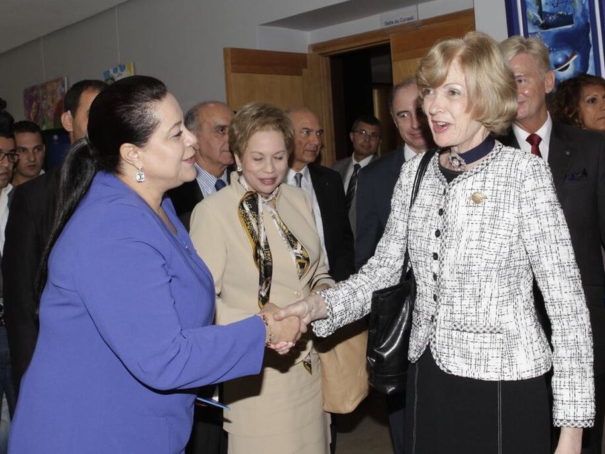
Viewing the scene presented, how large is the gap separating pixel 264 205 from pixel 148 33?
17.4 ft

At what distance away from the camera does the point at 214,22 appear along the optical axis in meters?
6.64

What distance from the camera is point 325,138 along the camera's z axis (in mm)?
6892

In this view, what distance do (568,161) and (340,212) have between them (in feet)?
5.13

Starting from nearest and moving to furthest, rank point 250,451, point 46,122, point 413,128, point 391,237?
point 391,237 → point 250,451 → point 413,128 → point 46,122

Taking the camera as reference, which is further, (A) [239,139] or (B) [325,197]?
(B) [325,197]

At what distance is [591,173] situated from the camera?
8.34 ft

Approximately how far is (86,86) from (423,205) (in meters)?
1.67

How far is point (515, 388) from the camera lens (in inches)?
71.7

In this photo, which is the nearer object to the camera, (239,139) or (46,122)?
(239,139)

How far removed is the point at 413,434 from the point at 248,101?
4.35m

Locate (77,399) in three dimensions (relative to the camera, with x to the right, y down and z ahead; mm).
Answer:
(-537, 413, 1654)

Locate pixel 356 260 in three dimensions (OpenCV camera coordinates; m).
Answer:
(0.26, 0.16, 3.29)

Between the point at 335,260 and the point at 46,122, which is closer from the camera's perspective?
the point at 335,260

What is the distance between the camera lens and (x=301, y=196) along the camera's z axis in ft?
9.93

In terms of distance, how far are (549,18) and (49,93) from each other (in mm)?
7590

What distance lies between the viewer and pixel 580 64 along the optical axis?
11.6 feet

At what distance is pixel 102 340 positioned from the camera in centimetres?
168

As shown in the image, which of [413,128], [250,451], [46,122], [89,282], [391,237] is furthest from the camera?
[46,122]

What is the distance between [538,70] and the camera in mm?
2768

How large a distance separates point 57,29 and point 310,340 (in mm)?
7769

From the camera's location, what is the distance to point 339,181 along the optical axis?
13.4 ft

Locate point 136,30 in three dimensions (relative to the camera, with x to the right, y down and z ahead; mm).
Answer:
(-1832, -2182, 7625)
